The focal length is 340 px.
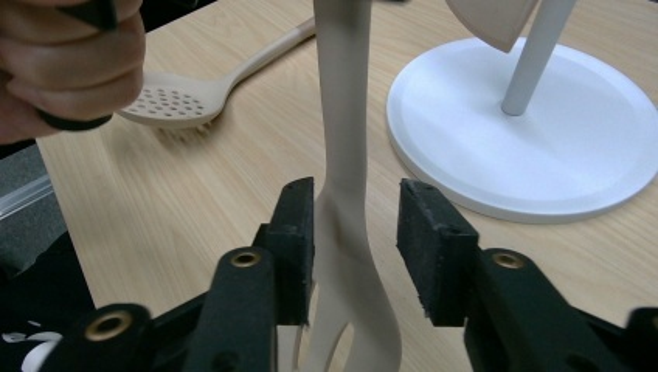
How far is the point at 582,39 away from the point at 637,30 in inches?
2.16

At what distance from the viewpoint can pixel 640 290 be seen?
20.0 centimetres

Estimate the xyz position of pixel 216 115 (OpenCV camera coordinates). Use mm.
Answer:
(-109, -69, 329)

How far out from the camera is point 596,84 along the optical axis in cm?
28.6

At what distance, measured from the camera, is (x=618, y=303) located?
197 mm

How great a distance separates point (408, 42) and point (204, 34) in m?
0.253

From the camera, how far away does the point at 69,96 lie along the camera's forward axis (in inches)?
4.67

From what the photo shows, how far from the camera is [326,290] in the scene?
0.163 m

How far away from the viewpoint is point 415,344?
0.195m

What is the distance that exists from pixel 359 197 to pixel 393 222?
0.120 metres

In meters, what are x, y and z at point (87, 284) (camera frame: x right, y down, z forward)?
(-0.172, 0.071, 0.239)

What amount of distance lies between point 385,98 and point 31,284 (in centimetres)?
32.9

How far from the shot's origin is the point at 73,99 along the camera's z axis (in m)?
0.119

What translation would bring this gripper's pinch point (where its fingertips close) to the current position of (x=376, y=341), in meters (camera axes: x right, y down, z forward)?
(0.014, 0.069, 0.049)

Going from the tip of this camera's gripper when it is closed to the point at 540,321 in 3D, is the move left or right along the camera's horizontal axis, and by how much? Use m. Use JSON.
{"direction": "right", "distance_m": 0.025}

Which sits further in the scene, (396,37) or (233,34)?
(233,34)

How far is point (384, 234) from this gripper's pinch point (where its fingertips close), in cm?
13.2

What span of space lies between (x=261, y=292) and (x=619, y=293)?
0.236m

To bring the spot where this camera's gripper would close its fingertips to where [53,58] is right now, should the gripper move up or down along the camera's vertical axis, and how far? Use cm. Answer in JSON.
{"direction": "up", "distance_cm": 4.8}

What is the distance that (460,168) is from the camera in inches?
9.91

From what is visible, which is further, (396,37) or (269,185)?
(396,37)

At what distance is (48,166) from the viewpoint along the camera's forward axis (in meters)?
0.312

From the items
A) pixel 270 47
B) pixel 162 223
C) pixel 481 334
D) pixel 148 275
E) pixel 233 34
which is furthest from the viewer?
pixel 233 34

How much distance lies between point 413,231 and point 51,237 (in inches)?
48.74

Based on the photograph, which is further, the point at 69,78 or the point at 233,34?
the point at 233,34

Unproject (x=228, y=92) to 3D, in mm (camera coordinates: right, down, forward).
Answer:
(-100, -94, 338)

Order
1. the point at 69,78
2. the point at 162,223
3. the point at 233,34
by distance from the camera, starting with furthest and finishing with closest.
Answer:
the point at 233,34, the point at 162,223, the point at 69,78
